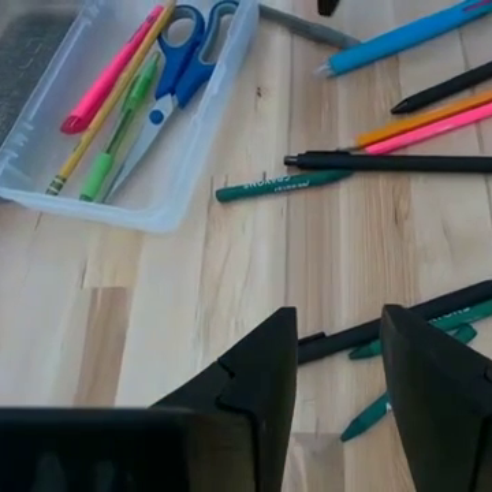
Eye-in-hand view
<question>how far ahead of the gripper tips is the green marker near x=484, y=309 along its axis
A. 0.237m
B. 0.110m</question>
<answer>B</answer>
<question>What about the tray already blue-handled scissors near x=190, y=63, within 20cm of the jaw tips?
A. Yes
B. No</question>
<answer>B</answer>
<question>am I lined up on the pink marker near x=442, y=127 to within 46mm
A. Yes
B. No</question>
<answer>B</answer>
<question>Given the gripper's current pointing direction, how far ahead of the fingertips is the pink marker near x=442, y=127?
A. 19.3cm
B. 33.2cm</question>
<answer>A</answer>
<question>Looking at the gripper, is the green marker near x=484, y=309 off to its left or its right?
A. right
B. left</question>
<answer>A</answer>
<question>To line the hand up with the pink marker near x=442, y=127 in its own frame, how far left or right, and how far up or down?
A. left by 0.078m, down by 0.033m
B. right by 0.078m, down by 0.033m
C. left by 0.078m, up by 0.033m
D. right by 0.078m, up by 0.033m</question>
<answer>D</answer>
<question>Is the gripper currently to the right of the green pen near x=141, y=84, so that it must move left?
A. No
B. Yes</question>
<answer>B</answer>
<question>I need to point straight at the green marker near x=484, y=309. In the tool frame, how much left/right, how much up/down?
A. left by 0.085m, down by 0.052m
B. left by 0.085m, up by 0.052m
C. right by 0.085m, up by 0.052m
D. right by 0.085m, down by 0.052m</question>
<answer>D</answer>
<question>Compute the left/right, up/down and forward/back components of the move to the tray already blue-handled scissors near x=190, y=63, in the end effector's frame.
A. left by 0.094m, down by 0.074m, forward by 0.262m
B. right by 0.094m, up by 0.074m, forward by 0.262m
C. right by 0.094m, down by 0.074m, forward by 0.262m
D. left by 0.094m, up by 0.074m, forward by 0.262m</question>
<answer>D</answer>
